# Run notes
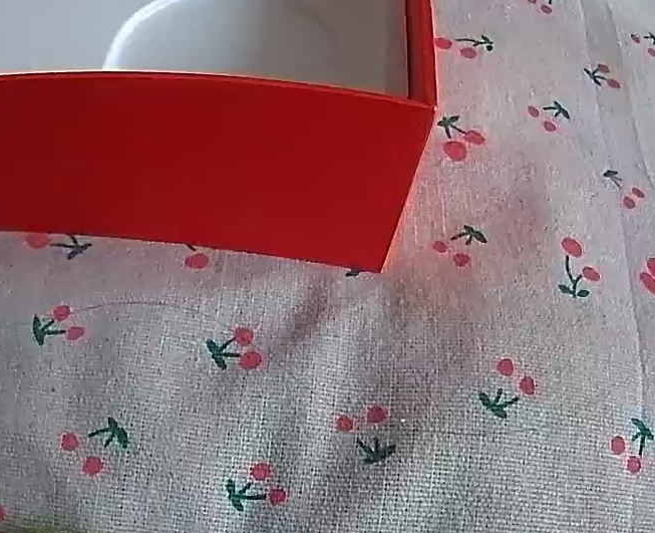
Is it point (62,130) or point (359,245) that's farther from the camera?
point (359,245)

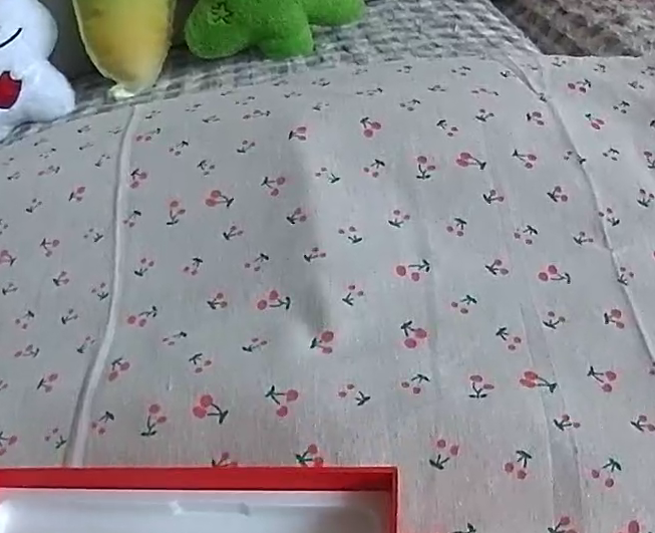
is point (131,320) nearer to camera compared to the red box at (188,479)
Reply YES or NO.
NO

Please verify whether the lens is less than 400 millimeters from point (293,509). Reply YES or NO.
YES

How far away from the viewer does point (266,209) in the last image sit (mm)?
369 millimeters

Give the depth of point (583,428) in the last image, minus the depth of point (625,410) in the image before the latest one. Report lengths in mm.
127 millimeters

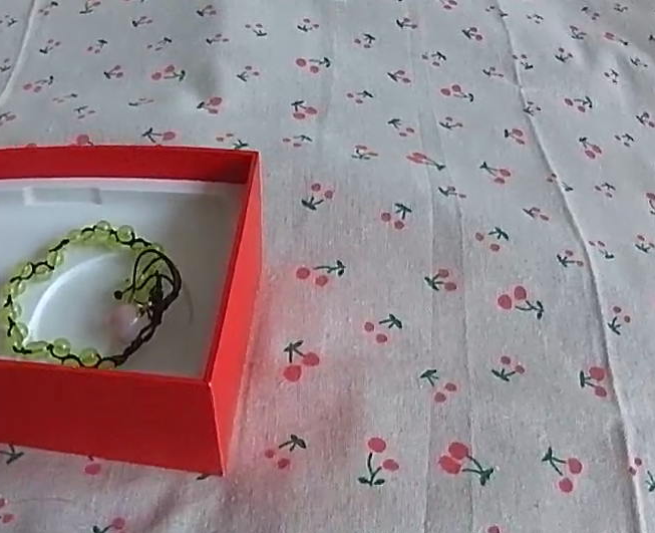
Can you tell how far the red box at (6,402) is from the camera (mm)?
157 millimeters

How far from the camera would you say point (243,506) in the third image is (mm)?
174 millimeters

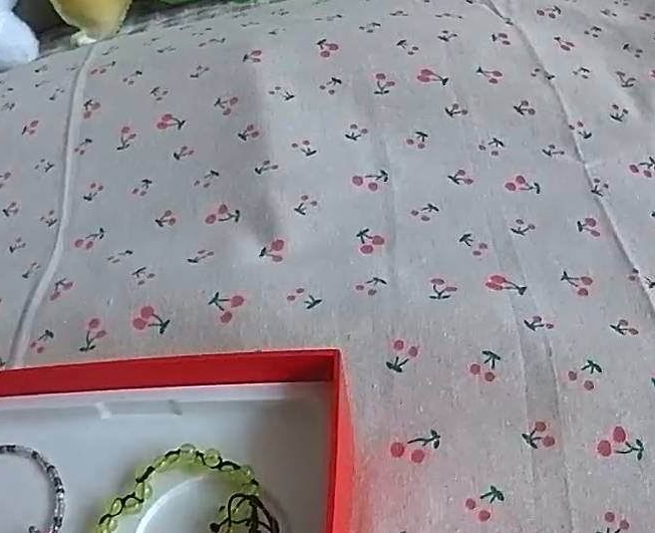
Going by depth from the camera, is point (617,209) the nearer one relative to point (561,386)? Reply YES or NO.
NO

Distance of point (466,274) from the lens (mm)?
272 millimeters

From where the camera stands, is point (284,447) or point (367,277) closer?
point (284,447)

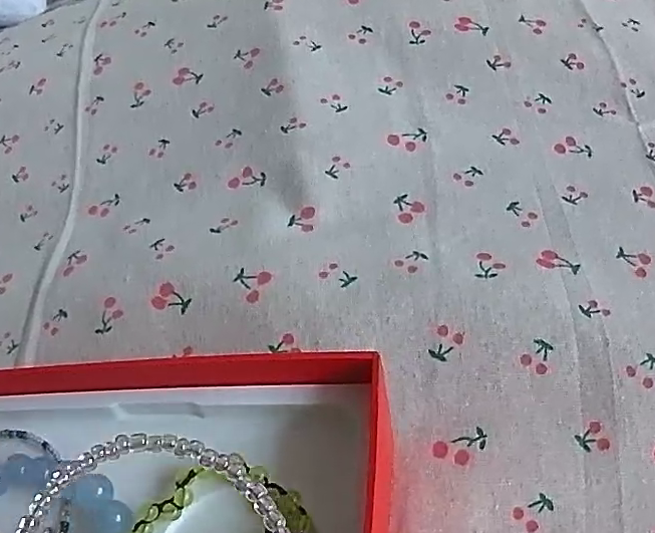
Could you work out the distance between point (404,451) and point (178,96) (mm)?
226 millimeters

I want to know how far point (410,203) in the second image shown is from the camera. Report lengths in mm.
363 millimeters

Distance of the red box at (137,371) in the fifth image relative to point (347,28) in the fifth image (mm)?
231 millimeters

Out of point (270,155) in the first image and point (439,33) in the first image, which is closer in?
point (270,155) in the first image

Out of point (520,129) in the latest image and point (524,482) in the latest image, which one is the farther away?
point (520,129) in the latest image

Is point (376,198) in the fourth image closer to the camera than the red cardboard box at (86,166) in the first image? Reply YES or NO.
NO

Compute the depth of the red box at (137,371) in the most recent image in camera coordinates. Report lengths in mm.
179 millimeters

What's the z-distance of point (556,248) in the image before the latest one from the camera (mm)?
281 millimeters

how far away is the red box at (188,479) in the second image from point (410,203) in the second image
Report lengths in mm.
215 millimeters

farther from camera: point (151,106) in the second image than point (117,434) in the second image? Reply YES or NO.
YES

